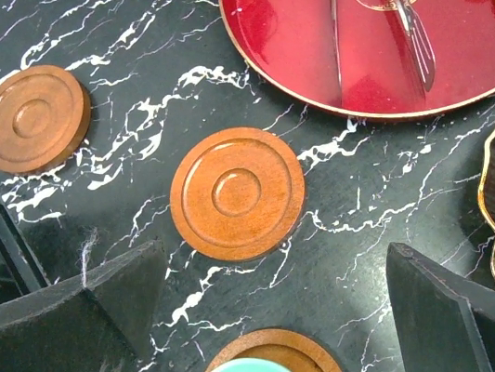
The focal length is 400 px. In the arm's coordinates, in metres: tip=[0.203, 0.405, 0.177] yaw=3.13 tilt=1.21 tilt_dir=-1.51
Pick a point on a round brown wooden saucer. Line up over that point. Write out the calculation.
Round brown wooden saucer: pixel (237, 189)
Where the gripper would land: (319, 295)
Error right in the picture ≈ -0.062 m
Error up in the picture ≈ 0.083 m
Picture right, in the arm's axes = (cos(yaw), sin(yaw)) = (cos(3.13), sin(3.13)) = (-1.000, 0.012)
Picture up, in the arm's axes = (-sin(yaw), cos(yaw)) = (-0.012, -1.000)
Move = error right × picture right + error up × picture up = -0.062 × (-1.000, 0.012) + 0.083 × (-0.012, -1.000) = (0.061, -0.084) m
Goal = tip + move = (0.203, 0.405) + (0.061, -0.084) = (0.264, 0.321) m
Distance to move = √(0.061² + (-0.084)²) = 0.104 m
Lined up already (within 0.02 m)? 0.104 ≥ 0.02, so no
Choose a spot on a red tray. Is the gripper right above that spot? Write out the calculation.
Red tray: pixel (488, 46)
Where the gripper would land: (319, 295)
Error right in the picture ≈ 0.146 m
Error up in the picture ≈ 0.196 m
Picture right, in the arm's axes = (cos(yaw), sin(yaw)) = (cos(3.13), sin(3.13)) = (-1.000, 0.012)
Picture up, in the arm's axes = (-sin(yaw), cos(yaw)) = (-0.012, -1.000)
Move = error right × picture right + error up × picture up = 0.146 × (-1.000, 0.012) + 0.196 × (-0.012, -1.000) = (-0.148, -0.194) m
Goal = tip + move = (0.203, 0.405) + (-0.148, -0.194) = (0.055, 0.211) m
Distance to move = √((-0.148)² + (-0.194)²) = 0.244 m
Lined up (within 0.02 m)? 0.244 ≥ 0.02, so no
